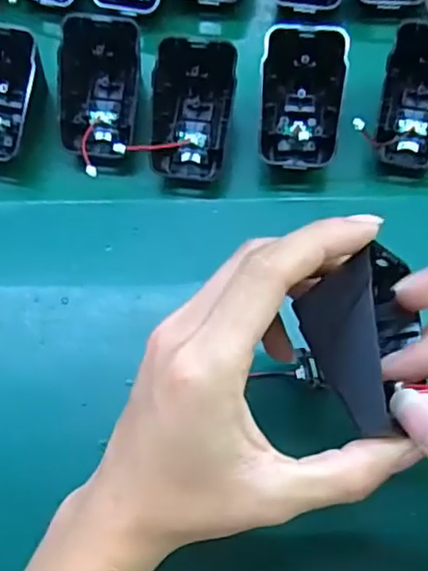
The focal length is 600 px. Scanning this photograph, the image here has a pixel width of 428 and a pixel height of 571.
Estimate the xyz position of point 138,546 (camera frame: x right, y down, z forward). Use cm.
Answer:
(-2.9, 9.9, 21.2)

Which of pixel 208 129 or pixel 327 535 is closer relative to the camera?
pixel 327 535

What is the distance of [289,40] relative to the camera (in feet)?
1.151

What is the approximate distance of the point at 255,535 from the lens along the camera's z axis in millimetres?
315

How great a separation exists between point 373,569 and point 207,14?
345 millimetres

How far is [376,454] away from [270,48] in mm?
236

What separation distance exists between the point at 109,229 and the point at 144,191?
0.043m

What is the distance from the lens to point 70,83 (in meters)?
0.369

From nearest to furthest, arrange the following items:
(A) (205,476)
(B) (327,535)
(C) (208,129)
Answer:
1. (A) (205,476)
2. (B) (327,535)
3. (C) (208,129)

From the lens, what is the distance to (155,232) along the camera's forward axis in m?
0.350

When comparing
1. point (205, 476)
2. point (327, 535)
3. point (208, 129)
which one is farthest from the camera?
point (208, 129)

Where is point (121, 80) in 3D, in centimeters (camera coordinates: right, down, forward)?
(-5.4, -11.5, 38.0)

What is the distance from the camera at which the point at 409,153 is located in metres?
0.363

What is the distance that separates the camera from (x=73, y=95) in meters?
0.371

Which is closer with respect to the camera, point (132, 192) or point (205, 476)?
point (205, 476)

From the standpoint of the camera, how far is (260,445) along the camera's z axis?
206 mm

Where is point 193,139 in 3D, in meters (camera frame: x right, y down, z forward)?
(-0.011, -0.079, 0.360)

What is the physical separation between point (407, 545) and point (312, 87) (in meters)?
0.260

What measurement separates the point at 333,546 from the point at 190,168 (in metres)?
0.231

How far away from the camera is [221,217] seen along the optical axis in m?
0.354

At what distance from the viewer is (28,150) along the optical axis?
382 mm

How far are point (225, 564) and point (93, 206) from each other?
213 millimetres
